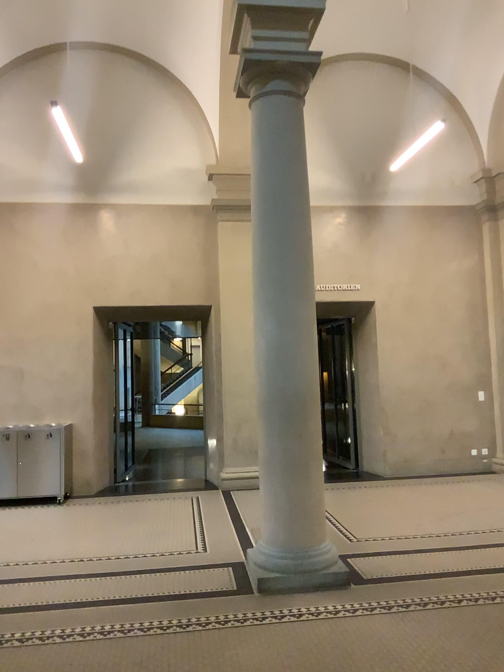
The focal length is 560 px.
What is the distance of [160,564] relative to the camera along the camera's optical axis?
461 centimetres

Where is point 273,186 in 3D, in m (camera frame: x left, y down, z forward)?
(-0.18, -1.17, 4.57)

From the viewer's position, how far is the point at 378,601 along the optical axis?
12.5 ft

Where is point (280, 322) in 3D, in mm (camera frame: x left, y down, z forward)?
(-240, -46, 4453)

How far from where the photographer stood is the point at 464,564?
14.6 ft

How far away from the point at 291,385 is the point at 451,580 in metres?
1.87

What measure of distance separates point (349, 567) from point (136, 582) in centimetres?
168

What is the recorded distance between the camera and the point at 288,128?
4.64 m

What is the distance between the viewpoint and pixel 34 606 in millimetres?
3807

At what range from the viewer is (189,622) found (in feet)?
11.8

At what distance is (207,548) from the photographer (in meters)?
4.99

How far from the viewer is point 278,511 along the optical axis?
4.36 metres

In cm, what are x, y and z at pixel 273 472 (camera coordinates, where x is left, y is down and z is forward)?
(-18, 114, 442)

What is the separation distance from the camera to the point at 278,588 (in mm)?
4086
